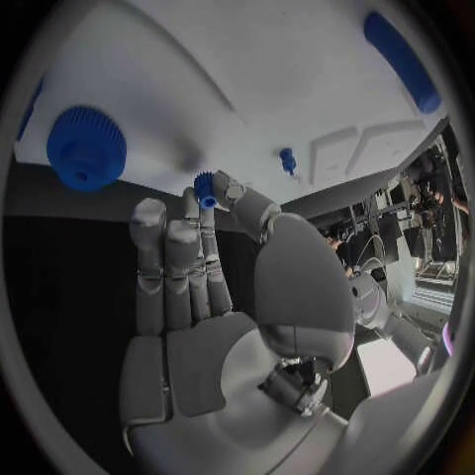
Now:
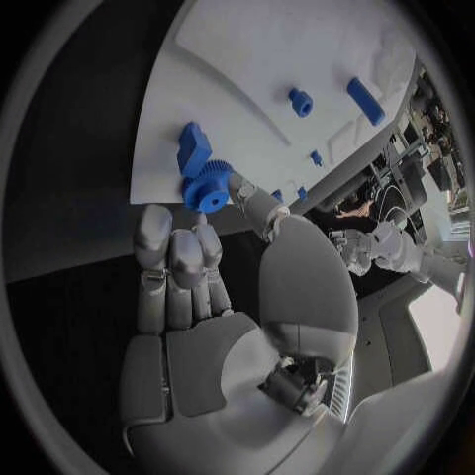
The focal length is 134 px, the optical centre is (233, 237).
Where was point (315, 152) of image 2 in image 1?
[288, 151]
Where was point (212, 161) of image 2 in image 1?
[81, 110]
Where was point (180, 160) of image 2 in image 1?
moved
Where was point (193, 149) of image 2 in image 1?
moved
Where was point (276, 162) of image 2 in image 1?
[213, 139]
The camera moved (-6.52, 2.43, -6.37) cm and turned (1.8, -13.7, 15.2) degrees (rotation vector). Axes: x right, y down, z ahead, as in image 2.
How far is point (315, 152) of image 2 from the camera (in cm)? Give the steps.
In image 1: (288, 151)
Lens distortion: too large to triangulate
Estimated depth ≈ 16.7 cm
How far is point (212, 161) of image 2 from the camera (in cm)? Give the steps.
In image 1: (81, 110)
Lens distortion: too large to triangulate
Estimated depth ≈ 11.5 cm
